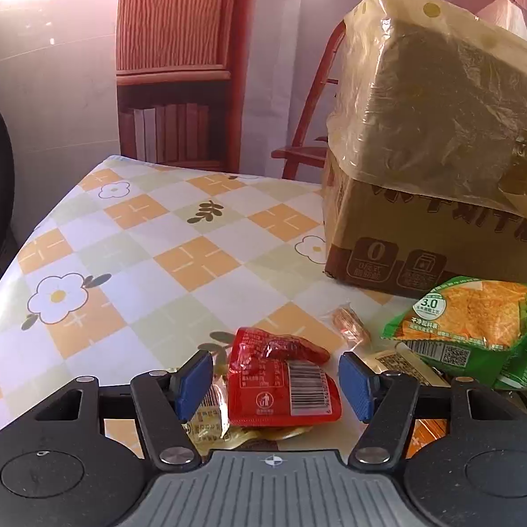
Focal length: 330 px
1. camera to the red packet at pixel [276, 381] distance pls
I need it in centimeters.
18.7 cm.
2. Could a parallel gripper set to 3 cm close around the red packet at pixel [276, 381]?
No.
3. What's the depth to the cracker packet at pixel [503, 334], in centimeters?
14.9 cm.
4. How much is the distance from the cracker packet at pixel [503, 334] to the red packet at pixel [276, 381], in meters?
0.133 m.
